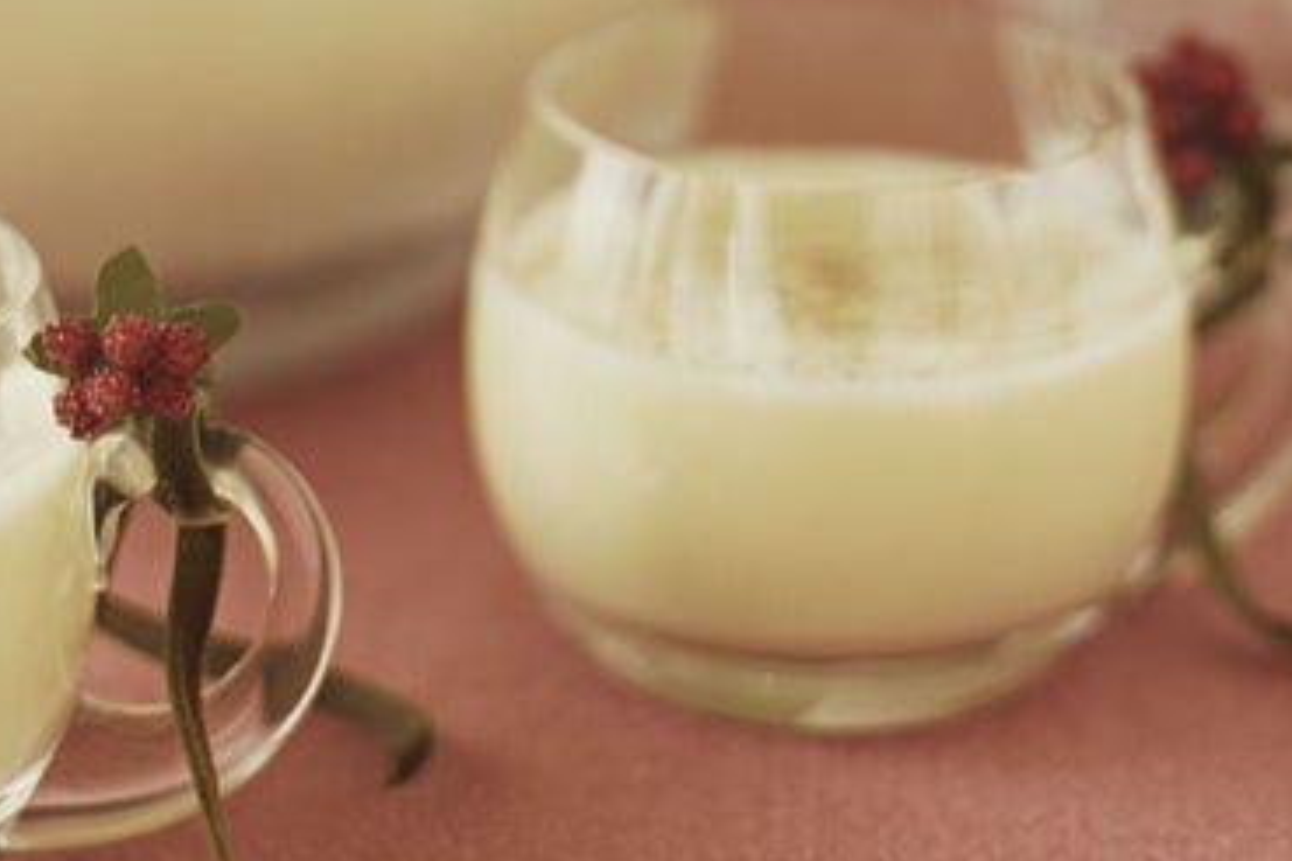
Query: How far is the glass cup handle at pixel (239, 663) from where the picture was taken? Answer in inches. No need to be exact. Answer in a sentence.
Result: I'd estimate 25 inches.
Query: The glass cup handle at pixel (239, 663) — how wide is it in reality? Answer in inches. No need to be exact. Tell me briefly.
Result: roughly 1 inch
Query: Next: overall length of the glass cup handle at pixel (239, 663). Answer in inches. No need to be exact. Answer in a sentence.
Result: I make the glass cup handle at pixel (239, 663) about 2 inches.
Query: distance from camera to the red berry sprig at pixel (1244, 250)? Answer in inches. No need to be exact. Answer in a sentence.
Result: It's about 28 inches away.
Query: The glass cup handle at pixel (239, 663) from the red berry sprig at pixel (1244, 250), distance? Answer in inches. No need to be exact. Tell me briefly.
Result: Estimated: 6 inches.
